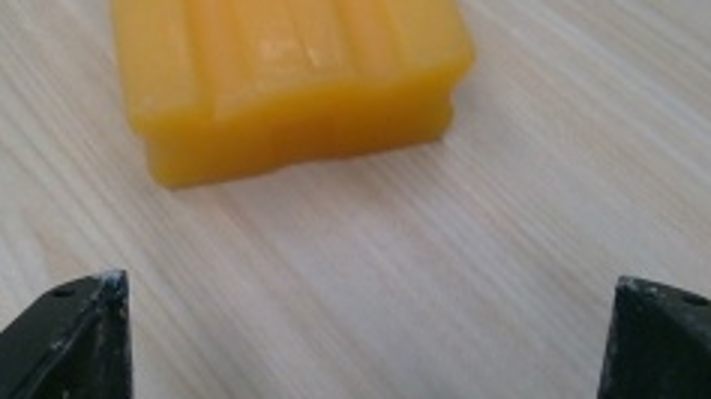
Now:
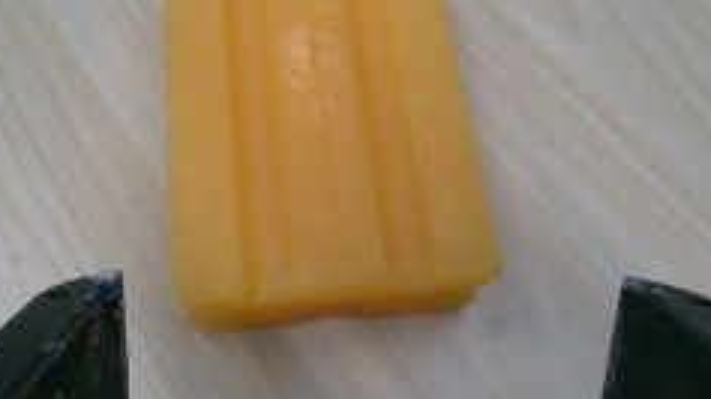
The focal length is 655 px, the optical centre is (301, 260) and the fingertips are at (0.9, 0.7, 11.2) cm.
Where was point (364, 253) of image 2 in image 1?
[325, 49]
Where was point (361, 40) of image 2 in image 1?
out of view
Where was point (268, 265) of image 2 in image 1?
[224, 76]
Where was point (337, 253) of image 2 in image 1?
[296, 52]
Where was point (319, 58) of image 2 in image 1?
out of view
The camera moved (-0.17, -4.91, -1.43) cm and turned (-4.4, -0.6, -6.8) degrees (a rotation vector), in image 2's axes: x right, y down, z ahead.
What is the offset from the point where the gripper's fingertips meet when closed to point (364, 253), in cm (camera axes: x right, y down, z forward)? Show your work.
Match in image 1: (325, 49)
Lens distortion: small
With the camera's turn undone = (325, 49) rotated by (4.4, 0.6, 6.8) degrees = (361, -3)
Disparity in y = -3 - 253 = -256 px
Pixels from centre = -3 - 260 = -263 px
Depth = (focal length * move down - pixels from centre * move ahead) / disparity = (655 * (-4.91) - (-263) * (-1.43)) / (-256) = (-3216.05 - 376.09) / (-256) = -3592.14 / (-256) = 14.0 cm
Right of the camera = (x - centre x) * depth / focal length = (364 - 301) * 14.0 / 655 = 1.3 cm
Down from the camera = (y - centre y) * depth / focal length = (253 - 260) * 14.0 / 655 = -0.1 cm
Offset = (right, down, depth) - fingertips = (1.3, -0.1, 14.0) - (0.9, 0.7, 11.2) = (0.4, -0.8, 2.8) cm
If I closed now, would that point be between the fingertips? no
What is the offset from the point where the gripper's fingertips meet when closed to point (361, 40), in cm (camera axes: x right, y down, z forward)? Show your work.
Match in image 1: out of view, so can't triangulate
Estimated depth ~ 16.0 cm
Right of the camera = (x - centre x) * depth / focal length = (361 - 301) * 16.0 / 655 = 1.5 cm
Down from the camera = (y - centre y) * depth / focal length = (40 - 260) * 16.0 / 655 = -5.4 cm
Offset = (right, down, depth) - fingertips = (1.5, -5.4, 16.0) - (0.9, 0.7, 11.2) = (0.6, -6.1, 4.8) cm
If I closed now, would that point be between the fingertips? no
